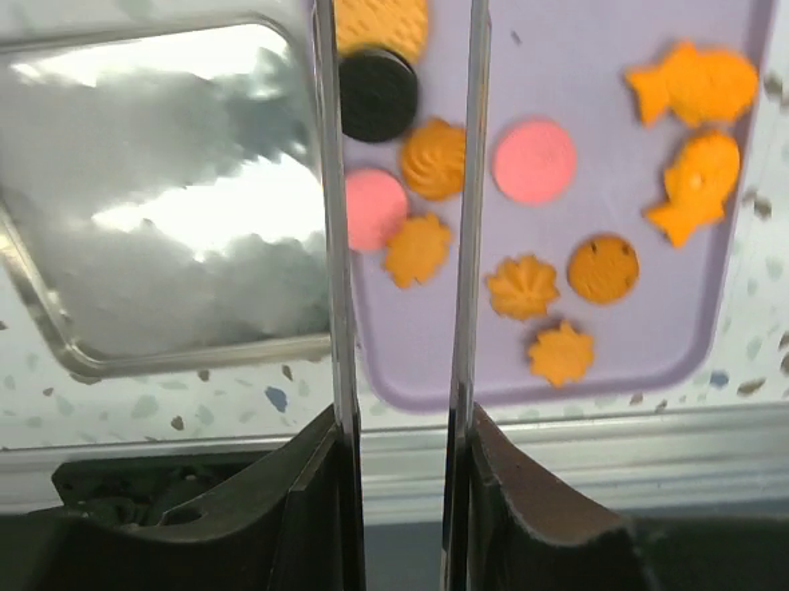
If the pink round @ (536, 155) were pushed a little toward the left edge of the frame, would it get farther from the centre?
no
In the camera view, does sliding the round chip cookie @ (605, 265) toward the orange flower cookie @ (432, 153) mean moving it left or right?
left
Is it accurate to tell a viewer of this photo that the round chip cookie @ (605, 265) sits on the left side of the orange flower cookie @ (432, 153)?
no
